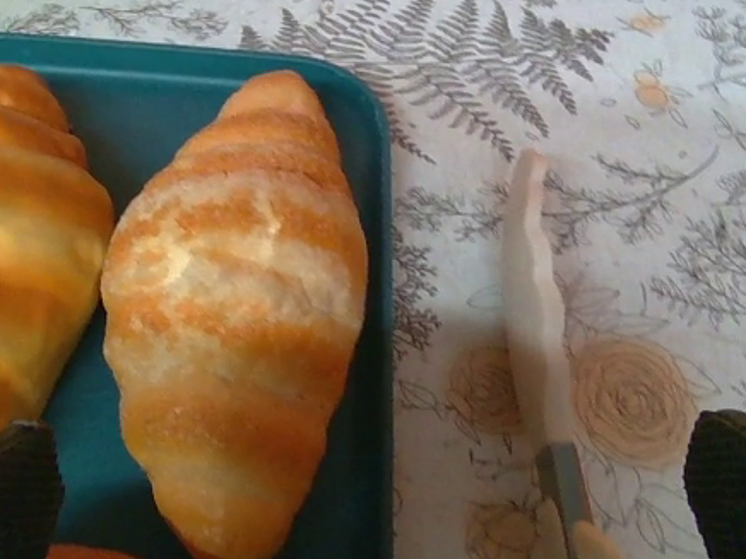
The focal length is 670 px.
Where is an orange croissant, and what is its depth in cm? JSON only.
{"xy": [235, 264], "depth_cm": 15.4}
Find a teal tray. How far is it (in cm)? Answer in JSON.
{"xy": [137, 100], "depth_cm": 23.8}
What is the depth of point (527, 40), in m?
0.278
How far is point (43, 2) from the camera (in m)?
0.268
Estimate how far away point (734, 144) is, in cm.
25.4
